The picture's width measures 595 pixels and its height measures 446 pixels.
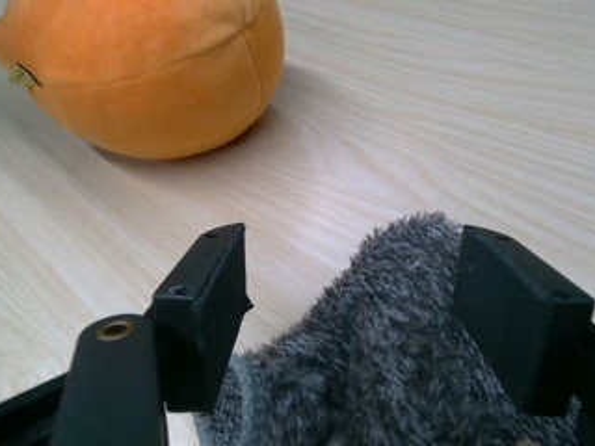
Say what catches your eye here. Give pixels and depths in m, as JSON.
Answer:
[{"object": "plush", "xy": [149, 64], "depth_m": 0.173}, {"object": "cloth", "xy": [383, 355], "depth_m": 0.106}]

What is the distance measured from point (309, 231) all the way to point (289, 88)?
0.404 ft

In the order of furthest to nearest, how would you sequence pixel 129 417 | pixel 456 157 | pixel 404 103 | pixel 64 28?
1. pixel 404 103
2. pixel 456 157
3. pixel 64 28
4. pixel 129 417

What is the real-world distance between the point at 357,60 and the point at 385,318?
218 mm

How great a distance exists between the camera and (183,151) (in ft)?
0.697

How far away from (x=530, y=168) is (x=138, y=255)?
197mm

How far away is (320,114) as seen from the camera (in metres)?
0.247

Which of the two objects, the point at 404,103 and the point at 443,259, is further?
the point at 404,103

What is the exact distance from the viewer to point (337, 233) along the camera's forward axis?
18.8 cm

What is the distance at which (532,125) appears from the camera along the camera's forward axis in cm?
21.3

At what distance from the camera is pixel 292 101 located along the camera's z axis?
260 millimetres

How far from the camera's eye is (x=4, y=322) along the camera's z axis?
186 millimetres

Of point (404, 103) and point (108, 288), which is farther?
point (404, 103)

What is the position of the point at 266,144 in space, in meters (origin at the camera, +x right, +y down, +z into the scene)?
(-0.018, -0.046, 0.237)

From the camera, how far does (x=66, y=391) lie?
53 millimetres

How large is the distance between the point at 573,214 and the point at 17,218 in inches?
11.18

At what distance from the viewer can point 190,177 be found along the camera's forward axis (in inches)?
8.99

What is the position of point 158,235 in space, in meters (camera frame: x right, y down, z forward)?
(-0.069, 0.006, 0.205)
